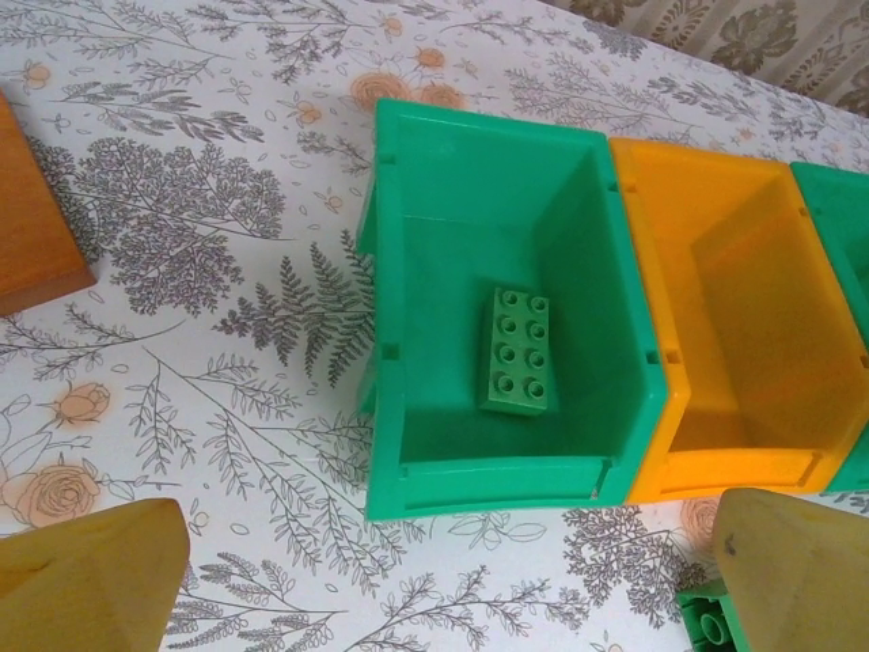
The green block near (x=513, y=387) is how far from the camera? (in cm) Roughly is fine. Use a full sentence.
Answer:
Judging by eye, the green block near (x=513, y=387) is 26 centimetres from the camera.
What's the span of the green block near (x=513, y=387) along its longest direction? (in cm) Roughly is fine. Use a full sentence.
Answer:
The actual length of the green block near (x=513, y=387) is close to 7 centimetres.
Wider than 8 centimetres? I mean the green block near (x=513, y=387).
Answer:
No.
